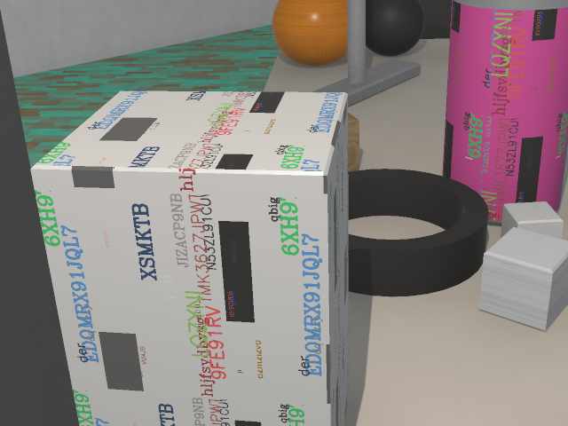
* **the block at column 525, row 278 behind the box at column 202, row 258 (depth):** 5 inches.
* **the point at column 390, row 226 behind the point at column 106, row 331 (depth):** 8 inches.
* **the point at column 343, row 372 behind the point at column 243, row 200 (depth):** 3 inches.
